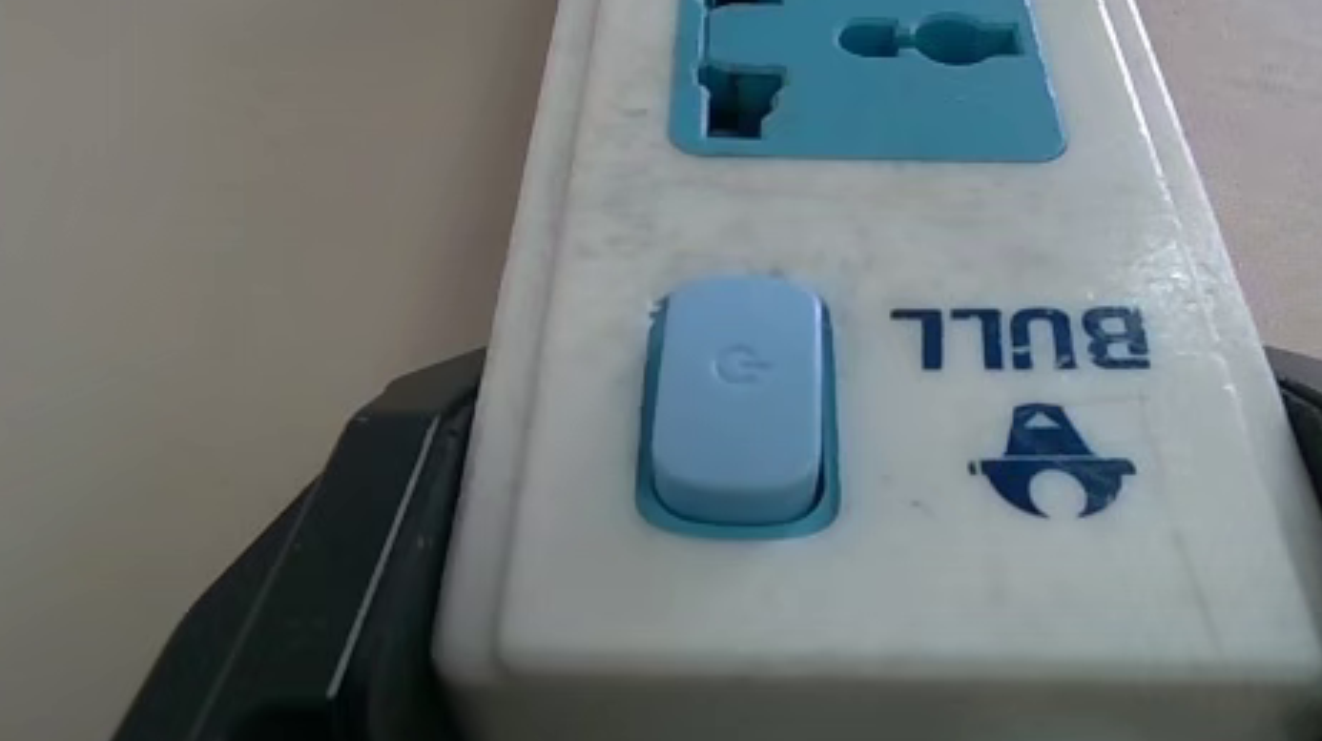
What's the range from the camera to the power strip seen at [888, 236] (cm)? 9 cm
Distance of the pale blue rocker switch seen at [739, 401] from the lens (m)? 0.07 m
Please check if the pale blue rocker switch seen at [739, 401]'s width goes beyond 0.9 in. No
